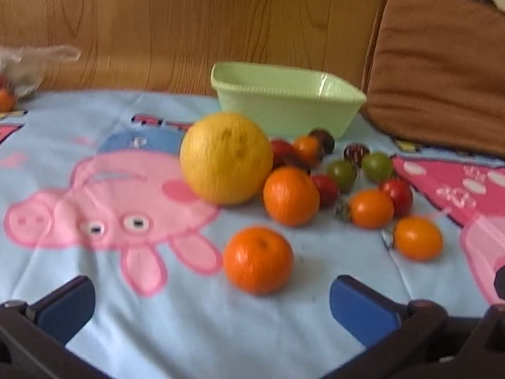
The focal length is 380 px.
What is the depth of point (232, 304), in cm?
19.6
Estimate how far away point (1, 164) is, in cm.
30.9
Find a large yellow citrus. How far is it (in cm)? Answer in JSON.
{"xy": [227, 159], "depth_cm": 24.7}
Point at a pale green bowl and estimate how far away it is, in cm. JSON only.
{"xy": [284, 98], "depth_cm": 36.1}
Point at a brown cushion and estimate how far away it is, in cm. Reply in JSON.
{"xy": [455, 63], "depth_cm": 48.8}
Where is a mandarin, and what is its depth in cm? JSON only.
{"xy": [259, 259], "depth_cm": 19.1}
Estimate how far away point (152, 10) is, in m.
0.503
